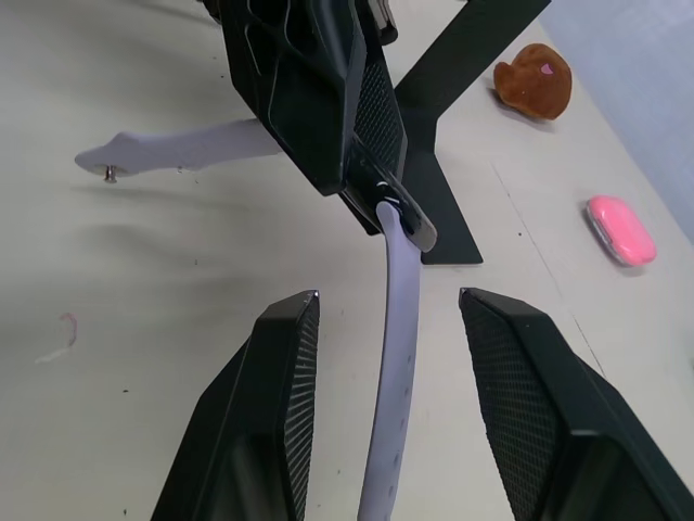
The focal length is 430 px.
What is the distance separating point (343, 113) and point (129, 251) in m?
0.120

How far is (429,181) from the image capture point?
29.9cm

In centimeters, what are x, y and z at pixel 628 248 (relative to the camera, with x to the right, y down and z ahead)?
(26.9, -1.0, 39.9)

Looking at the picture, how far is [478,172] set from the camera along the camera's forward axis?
0.349m

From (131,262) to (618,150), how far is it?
2.220 feet

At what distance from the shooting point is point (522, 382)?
6.8 cm

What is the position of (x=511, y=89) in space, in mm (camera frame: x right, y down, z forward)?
(168, -173, 429)

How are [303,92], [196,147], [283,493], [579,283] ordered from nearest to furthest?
1. [283,493]
2. [303,92]
3. [196,147]
4. [579,283]

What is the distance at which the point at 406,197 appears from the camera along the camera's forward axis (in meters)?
0.091

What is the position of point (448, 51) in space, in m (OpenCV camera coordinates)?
(0.059, -0.121, 0.245)

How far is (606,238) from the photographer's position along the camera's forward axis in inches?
16.01

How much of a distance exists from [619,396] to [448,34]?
0.227 m

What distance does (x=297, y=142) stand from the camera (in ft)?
0.271

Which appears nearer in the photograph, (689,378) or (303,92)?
(303,92)

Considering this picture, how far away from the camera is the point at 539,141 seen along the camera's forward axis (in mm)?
458

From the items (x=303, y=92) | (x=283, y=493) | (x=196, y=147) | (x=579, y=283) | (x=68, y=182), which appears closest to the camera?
(x=283, y=493)

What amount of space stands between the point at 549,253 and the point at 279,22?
325 mm

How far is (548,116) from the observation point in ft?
1.545

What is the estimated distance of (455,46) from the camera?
0.792 feet

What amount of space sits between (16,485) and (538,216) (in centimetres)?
37.5

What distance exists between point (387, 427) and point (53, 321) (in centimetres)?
11.8

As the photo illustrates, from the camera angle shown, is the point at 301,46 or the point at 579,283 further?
the point at 579,283
